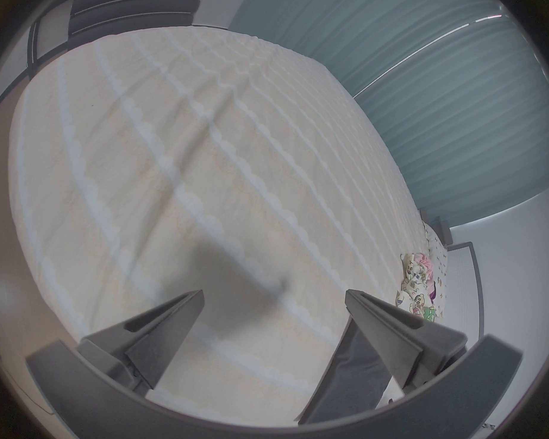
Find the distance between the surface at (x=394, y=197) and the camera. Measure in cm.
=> I'd estimate 55.1 centimeters.
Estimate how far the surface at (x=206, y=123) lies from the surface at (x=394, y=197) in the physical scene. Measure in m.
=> That's roughly 0.707 meters.
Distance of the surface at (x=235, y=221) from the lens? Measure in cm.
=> Around 15.3 centimeters.
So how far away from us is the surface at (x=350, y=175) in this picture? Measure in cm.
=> Depth: 33.6 centimeters.
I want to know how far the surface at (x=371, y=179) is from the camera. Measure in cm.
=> The camera is 42.7 centimeters from the surface at (x=371, y=179).
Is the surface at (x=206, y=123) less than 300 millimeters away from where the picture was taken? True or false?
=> true
